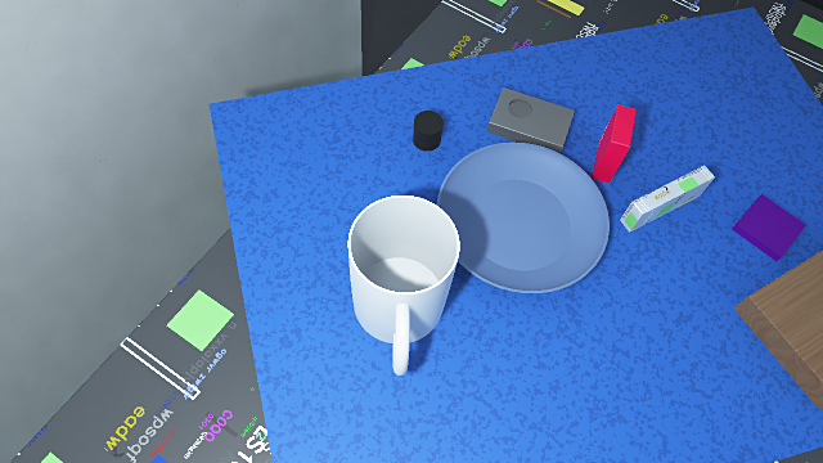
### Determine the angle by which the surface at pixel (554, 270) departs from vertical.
65 degrees

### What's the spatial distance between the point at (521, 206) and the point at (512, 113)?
99 millimetres

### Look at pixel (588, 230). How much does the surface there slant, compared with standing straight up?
61 degrees

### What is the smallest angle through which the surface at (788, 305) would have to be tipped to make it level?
0 degrees

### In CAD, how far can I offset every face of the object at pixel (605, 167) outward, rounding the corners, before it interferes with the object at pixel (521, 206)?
13 millimetres

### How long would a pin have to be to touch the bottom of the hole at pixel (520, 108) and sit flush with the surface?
5 millimetres

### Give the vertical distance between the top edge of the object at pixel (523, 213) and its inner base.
18 millimetres

